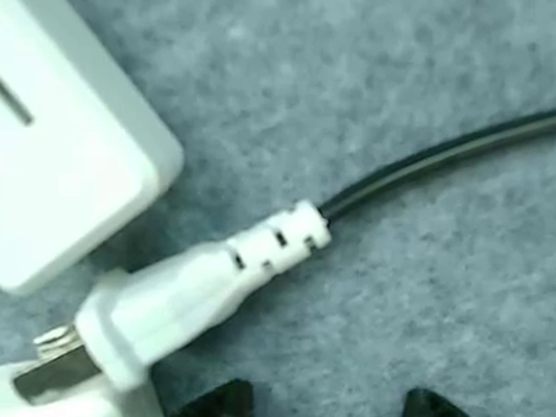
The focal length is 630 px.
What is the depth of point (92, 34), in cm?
9.2
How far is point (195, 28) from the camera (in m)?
0.092
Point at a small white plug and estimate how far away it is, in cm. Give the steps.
Location: (136, 319)
Opposite edges: (34, 398), (275, 214)
Span in the image = sqrt((275 - 34)^2 + (398 - 214)^2) = 303 px
Physical span: about 4.5 cm
Distance from the camera = focal length * physical span / span in the image = 630 * 4.5 / 303 = 9.4 cm
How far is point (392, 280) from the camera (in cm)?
10.8
